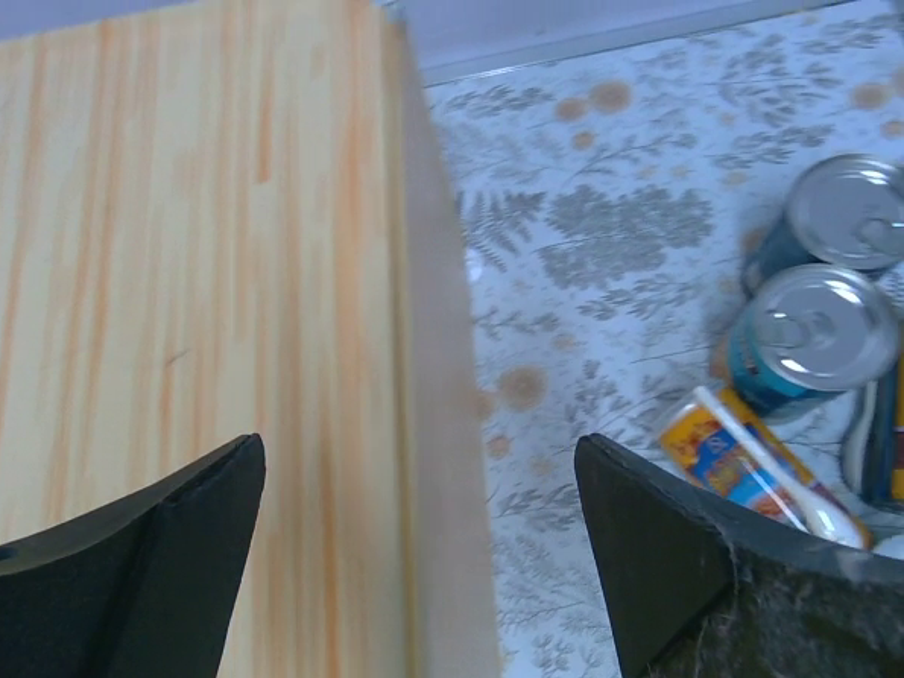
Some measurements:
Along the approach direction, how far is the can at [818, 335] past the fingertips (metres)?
Approximately 0.177 m

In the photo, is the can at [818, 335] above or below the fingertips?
Above

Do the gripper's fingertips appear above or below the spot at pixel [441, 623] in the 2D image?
Above

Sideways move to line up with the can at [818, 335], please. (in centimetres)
Right by 25.0 cm

